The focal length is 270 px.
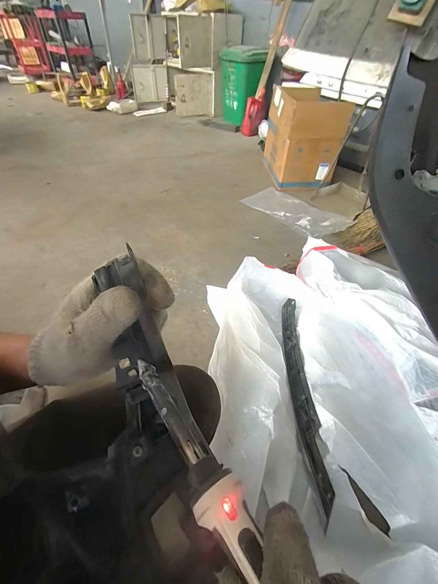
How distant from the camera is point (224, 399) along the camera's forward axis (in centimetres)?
70.3

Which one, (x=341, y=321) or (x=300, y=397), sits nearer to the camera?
(x=300, y=397)

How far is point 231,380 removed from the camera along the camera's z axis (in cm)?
74.4

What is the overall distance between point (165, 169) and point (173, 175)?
0.131 meters

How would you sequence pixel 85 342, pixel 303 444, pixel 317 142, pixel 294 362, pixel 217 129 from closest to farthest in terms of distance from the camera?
pixel 85 342, pixel 303 444, pixel 294 362, pixel 317 142, pixel 217 129

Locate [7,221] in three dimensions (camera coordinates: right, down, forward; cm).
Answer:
(-111.8, -37.4, 140.3)

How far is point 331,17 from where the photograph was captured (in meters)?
1.777

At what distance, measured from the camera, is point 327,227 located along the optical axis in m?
1.380

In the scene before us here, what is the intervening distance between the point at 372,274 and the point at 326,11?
2.091m

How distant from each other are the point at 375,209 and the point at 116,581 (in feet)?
2.276

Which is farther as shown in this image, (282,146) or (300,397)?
(282,146)

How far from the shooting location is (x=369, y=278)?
1008 millimetres

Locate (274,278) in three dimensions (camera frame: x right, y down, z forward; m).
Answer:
(0.205, -0.051, 0.974)

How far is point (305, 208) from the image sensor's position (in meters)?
1.454

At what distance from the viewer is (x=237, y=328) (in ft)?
2.680

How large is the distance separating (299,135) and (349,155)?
644 mm

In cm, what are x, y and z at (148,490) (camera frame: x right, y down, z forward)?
(-7.5, 20.9, 28.1)

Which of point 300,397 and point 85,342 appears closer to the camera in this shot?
point 85,342

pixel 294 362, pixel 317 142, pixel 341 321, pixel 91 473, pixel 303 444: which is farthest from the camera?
pixel 317 142

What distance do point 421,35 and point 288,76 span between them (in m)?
0.931

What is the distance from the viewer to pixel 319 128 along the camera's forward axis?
4.516 feet

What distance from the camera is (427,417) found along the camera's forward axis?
0.663m

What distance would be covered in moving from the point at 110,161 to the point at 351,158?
5.664ft
